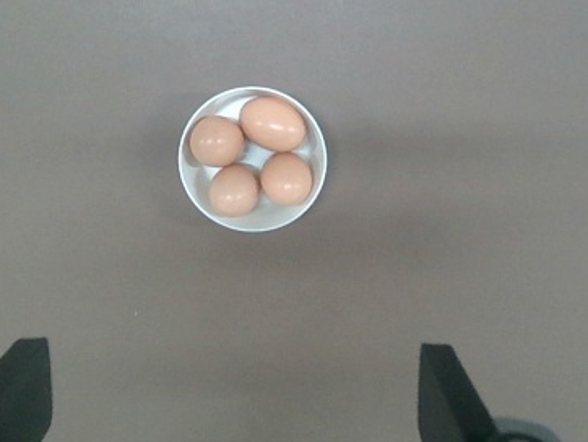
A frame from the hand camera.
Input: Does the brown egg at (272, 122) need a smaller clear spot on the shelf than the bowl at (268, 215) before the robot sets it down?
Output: yes
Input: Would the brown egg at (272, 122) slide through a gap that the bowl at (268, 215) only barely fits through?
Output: yes
